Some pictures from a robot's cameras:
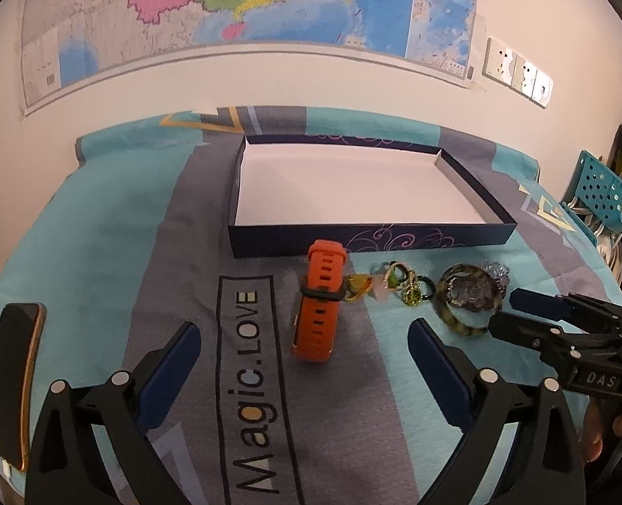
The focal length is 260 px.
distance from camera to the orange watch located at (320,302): 11.2 centimetres.
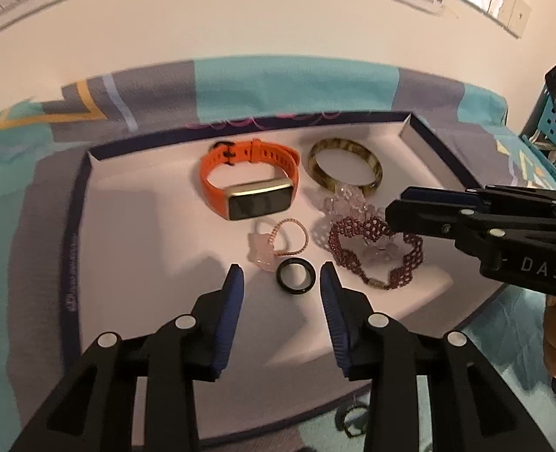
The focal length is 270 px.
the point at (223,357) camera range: 7.5 centimetres.
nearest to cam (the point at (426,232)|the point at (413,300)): The point at (426,232).
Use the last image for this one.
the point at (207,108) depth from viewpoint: 24.6 centimetres.
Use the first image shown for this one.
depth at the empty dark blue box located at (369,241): 20.2 centimetres.
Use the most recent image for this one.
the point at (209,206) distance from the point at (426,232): 13.1 centimetres.
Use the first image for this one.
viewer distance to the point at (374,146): 33.3 centimetres.
